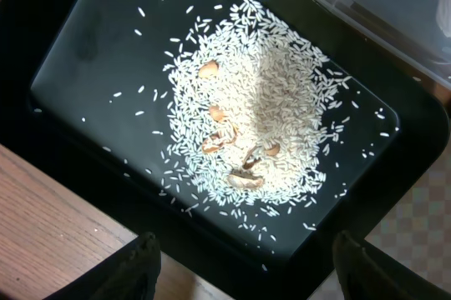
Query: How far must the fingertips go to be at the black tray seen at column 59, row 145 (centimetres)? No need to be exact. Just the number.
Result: 18
